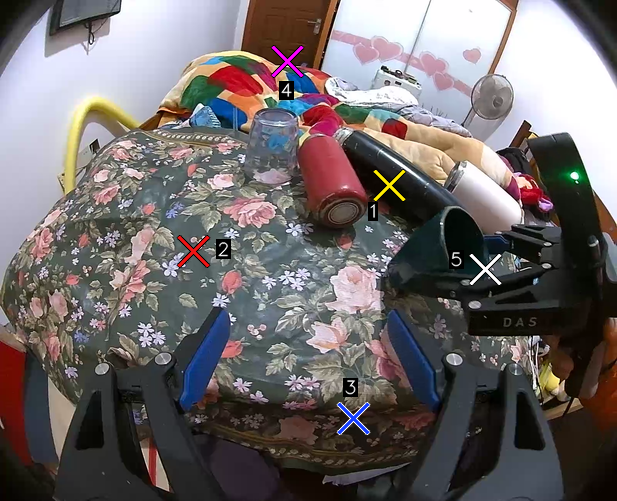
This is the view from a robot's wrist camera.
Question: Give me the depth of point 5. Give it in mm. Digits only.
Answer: 161

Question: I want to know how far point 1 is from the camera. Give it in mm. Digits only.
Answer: 281

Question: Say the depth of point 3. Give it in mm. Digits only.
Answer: 233

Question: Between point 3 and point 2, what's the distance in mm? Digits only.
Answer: 269

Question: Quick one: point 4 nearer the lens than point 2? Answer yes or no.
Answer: No

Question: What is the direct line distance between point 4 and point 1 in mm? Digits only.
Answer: 2682

